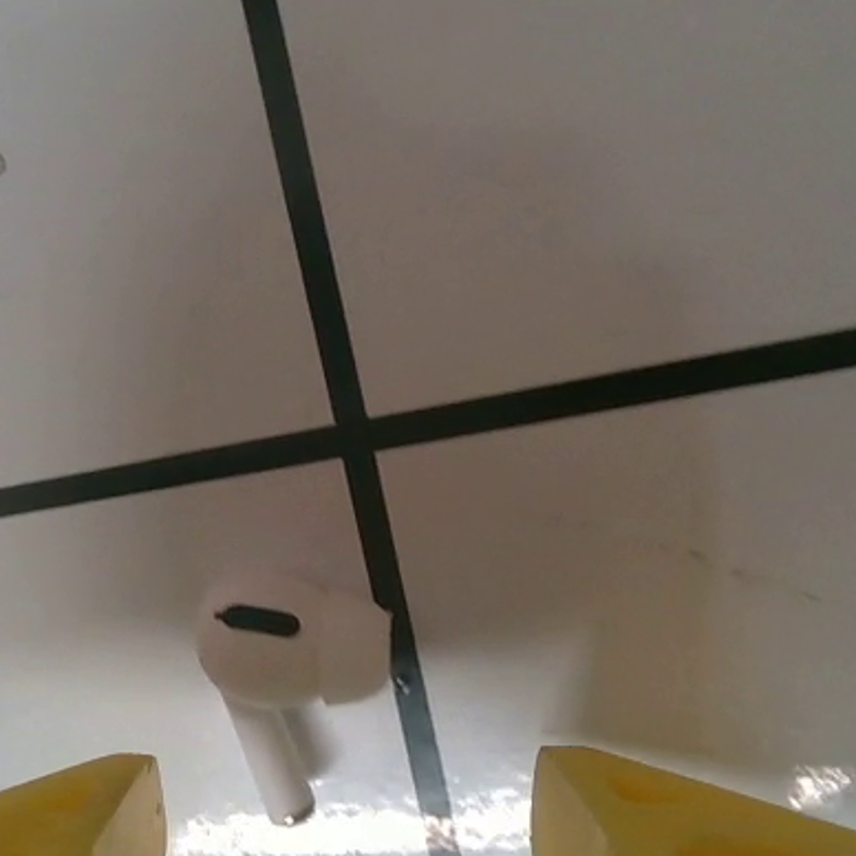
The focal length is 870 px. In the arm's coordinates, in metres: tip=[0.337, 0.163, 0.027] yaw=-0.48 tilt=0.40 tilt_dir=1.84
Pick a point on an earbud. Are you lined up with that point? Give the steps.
Earbud: pixel (287, 651)
Going straight down, the gripper lands at: (380, 731)
Gap right in the image ≈ -0.011 m
Gap up in the image ≈ 0.010 m
Image right, in the arm's axes = (cos(yaw), sin(yaw)) = (cos(-0.48), sin(-0.48)) = (0.887, -0.462)
Image up, in the arm's axes = (-sin(yaw), cos(yaw)) = (0.462, 0.887)
Move = gap right × image right + gap up × image up = -0.011 × (0.887, -0.462) + 0.010 × (0.462, 0.887) = (-0.005, 0.014) m
Goal = tip + move = (0.337, 0.163) + (-0.005, 0.014) = (0.332, 0.177) m
Length of the move = √((-0.005)² + 0.014²) = 0.015 m
Lined up (within 0.02 m)? 0.015 < 0.02, so yes
